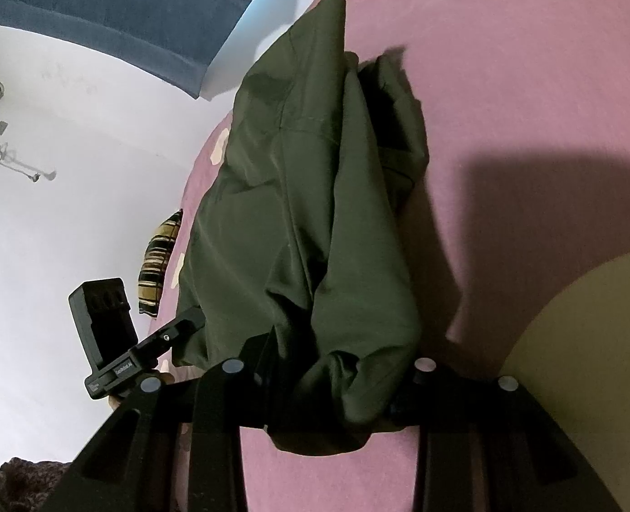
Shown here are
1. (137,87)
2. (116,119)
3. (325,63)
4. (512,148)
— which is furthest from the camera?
(116,119)

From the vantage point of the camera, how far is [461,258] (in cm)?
9.4

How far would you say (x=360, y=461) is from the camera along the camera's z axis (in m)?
0.095

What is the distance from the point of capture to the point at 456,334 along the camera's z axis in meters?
0.086

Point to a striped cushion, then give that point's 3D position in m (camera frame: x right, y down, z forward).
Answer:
[158, 268], at (-0.545, 0.047, 0.874)

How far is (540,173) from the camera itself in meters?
0.072

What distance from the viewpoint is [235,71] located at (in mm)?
777

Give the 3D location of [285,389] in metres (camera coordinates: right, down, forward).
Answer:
(-0.009, 0.042, 0.081)

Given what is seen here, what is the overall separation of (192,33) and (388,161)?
0.780 metres

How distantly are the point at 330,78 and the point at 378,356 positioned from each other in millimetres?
124

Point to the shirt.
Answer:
(313, 205)

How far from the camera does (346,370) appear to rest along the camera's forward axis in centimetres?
8.1

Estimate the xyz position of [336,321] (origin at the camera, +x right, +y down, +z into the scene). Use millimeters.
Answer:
(7, 22, 93)

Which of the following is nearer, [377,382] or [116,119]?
[377,382]

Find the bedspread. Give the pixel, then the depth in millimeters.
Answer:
(534, 86), 75 millimeters

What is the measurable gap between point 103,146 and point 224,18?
1.064 meters

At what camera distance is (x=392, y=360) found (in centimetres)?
7.6

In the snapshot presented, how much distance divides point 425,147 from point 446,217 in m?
0.041

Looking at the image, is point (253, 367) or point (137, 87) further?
point (137, 87)

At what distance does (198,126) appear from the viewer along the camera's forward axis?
1050 millimetres
